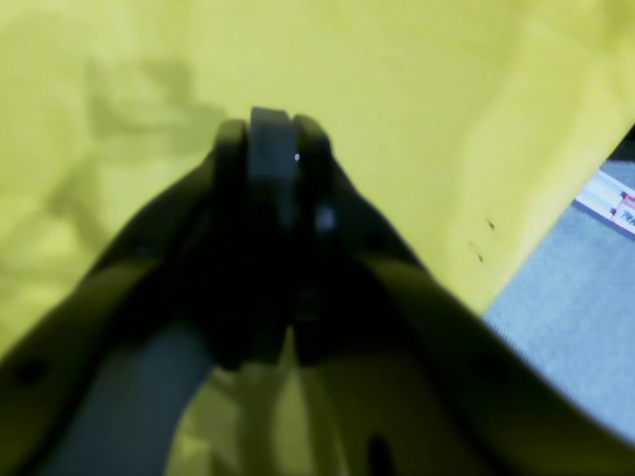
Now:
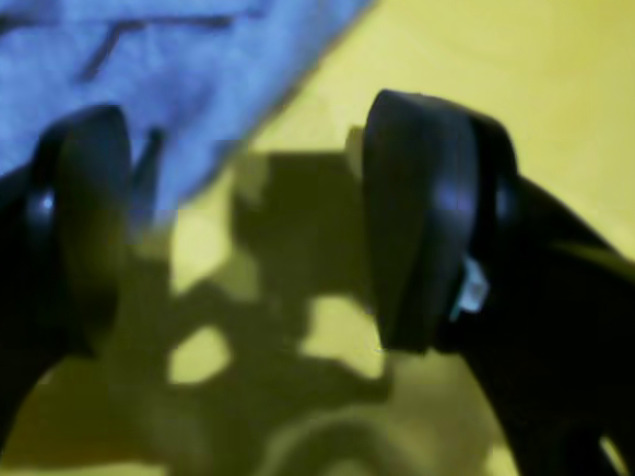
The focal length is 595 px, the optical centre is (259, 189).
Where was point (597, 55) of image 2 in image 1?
out of view
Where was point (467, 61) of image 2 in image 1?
out of view
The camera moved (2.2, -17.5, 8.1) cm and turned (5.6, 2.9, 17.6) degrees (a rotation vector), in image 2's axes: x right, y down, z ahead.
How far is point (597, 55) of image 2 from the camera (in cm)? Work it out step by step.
Match in image 1: out of view, so can't triangulate
Estimated depth ~ 17.5 cm
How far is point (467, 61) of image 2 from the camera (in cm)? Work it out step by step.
Match in image 1: out of view, so can't triangulate
Estimated depth ~ 17.4 cm
